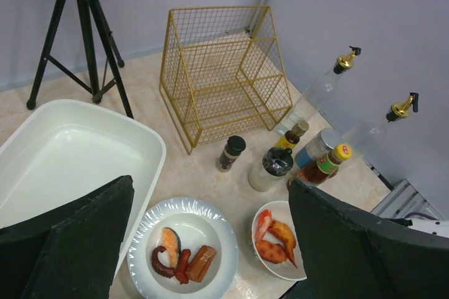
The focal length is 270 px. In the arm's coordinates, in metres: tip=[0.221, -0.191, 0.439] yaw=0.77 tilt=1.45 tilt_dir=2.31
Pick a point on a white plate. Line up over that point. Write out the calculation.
White plate: at (186, 214)
Where the gripper would land: (155, 280)
Offset right in the picture ≈ 0.048 m
Offset up in the picture ≈ 0.123 m
Picture right, in the arm's axes = (cos(yaw), sin(yaw)) = (cos(0.77), sin(0.77)) = (0.718, 0.696)
Picture up, in the arm's axes = (-sin(yaw), cos(yaw)) = (-0.696, 0.718)
Move = offset right × picture right + offset up × picture up = 0.048 × (0.718, 0.696) + 0.123 × (-0.696, 0.718) = (-0.051, 0.122) m
Goal = tip + move = (0.221, -0.191) + (-0.051, 0.122) = (0.170, -0.069) m
Distance to move = √((-0.051)² + 0.122²) = 0.132 m
Lined up before moving (within 0.02 m)? 0.132 ≥ 0.02, so no
